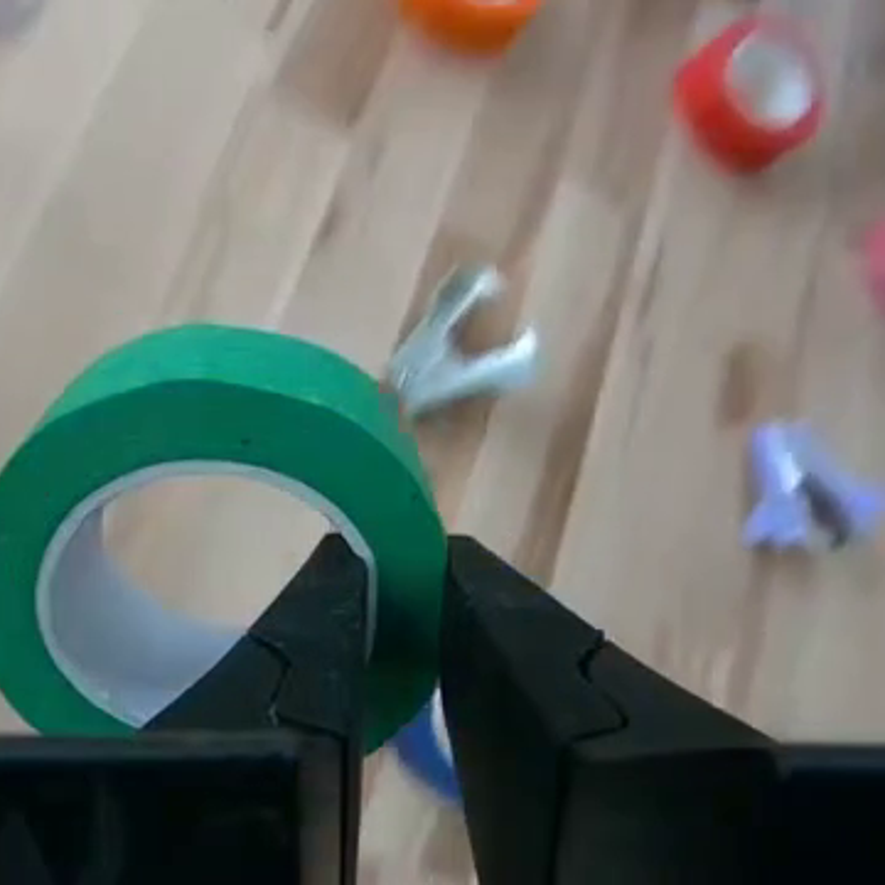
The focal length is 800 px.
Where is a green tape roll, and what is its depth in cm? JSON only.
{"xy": [212, 397], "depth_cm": 8.7}
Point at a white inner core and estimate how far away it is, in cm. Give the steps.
Pixel: (770, 74)
Edge pixels: (733, 57), (809, 107)
Size in pixels = √((809 − 733)² + (107 − 57)²) = 91 px
Actual size ≈ 4.2 cm
Depth = focal length × actual size / size in pixels = 800 × 4.2 / 91 = 36.9 cm
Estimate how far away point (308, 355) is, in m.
0.10
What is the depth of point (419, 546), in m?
0.09
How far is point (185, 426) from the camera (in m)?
0.09
